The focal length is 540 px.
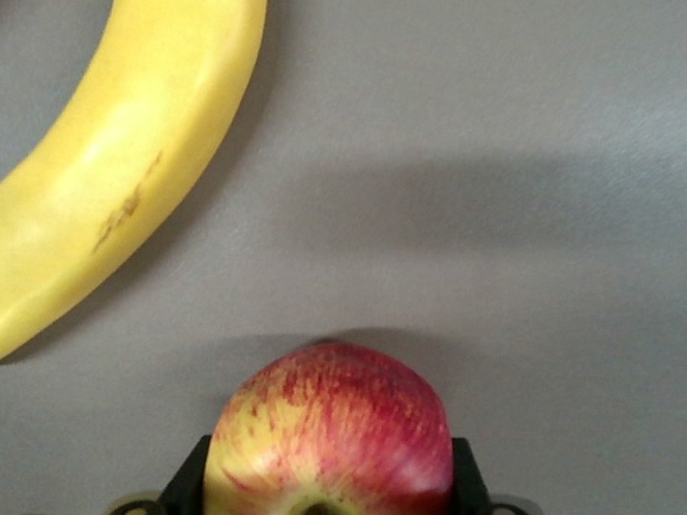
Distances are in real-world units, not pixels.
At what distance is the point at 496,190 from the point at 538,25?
0.053 meters

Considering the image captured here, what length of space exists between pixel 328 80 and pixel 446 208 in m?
0.056

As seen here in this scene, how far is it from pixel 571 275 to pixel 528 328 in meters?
0.023

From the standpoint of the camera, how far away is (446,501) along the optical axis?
12.5 cm

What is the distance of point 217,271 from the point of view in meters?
0.183

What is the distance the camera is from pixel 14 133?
7.10 inches

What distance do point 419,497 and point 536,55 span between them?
0.138 meters

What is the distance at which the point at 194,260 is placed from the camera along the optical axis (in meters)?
0.183

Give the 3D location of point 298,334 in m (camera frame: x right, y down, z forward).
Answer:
(-0.015, 0.026, 0.184)

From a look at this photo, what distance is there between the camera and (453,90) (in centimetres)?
17.5

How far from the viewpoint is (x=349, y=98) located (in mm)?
176

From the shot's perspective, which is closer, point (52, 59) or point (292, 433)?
point (292, 433)

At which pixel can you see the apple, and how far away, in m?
(328, 473), 0.120 m

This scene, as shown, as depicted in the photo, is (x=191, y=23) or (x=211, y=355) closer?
(x=191, y=23)

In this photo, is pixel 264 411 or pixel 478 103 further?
pixel 478 103

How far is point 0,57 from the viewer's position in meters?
0.178

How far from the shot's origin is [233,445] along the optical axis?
126 millimetres

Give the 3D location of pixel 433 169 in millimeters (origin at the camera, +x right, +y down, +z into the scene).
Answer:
(30, -29, 177)
